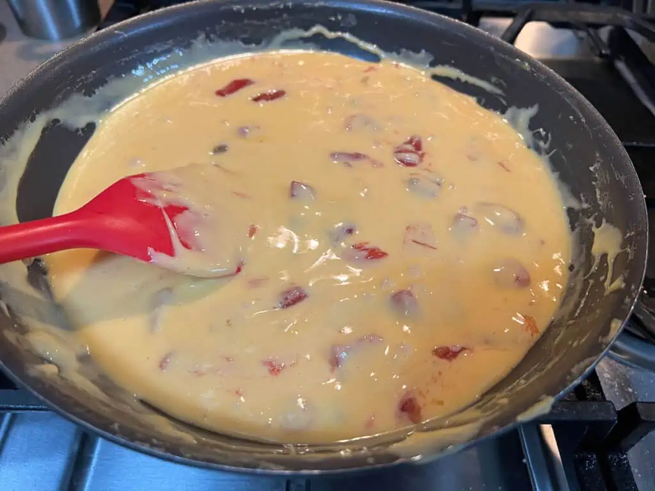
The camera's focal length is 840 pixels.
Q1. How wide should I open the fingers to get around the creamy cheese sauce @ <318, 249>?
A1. 24.0 centimeters.

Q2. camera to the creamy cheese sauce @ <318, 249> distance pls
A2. 38.6 centimeters.

